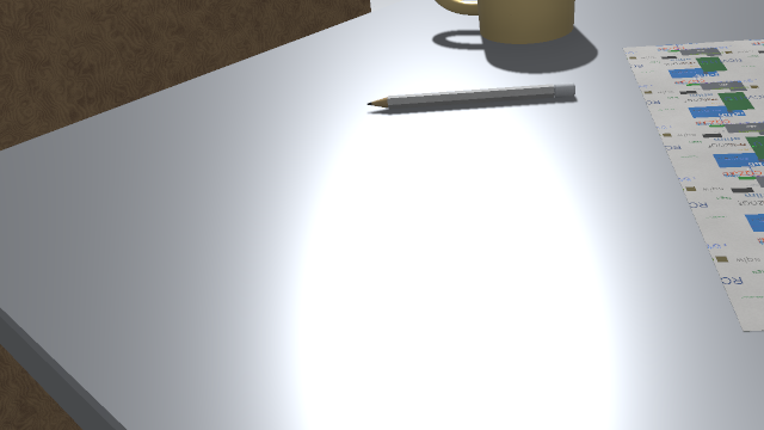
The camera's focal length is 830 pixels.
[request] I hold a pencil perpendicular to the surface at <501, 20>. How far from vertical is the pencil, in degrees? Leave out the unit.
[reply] 88
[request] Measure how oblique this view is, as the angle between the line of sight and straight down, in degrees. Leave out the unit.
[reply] 60
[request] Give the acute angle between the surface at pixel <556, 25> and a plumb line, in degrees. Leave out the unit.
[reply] 2
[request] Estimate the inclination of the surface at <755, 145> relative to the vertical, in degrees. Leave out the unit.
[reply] 90
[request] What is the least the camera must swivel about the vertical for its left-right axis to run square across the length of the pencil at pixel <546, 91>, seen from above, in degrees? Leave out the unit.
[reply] 83
